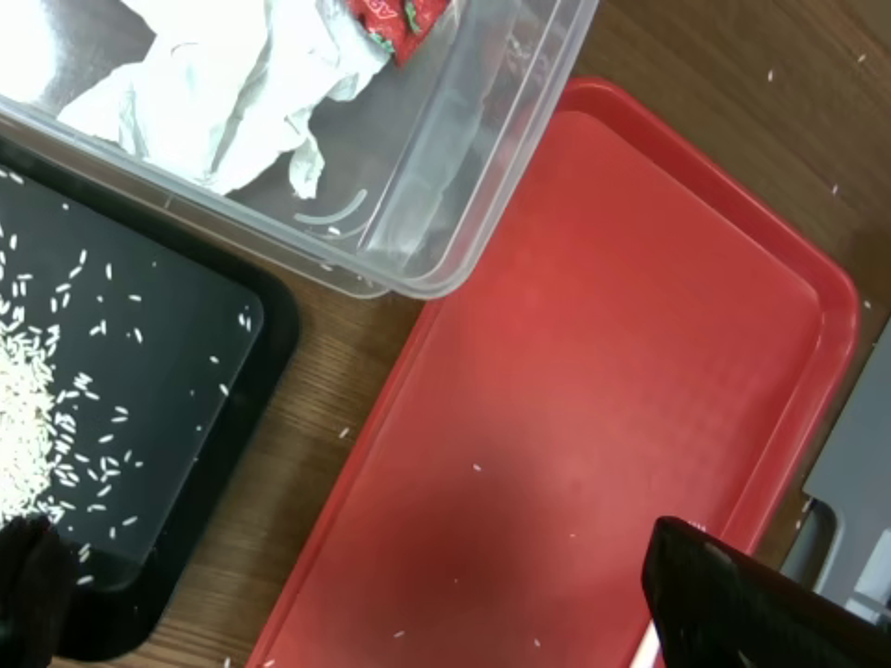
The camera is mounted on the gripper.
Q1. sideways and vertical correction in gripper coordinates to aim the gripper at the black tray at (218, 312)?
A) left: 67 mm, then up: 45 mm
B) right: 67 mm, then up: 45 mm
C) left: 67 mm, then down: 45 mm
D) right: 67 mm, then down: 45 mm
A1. C

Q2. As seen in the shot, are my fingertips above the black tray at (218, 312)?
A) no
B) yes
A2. A

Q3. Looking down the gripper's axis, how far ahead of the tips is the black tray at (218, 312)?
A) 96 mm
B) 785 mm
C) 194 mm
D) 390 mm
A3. C

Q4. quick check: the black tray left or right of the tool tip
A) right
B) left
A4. B

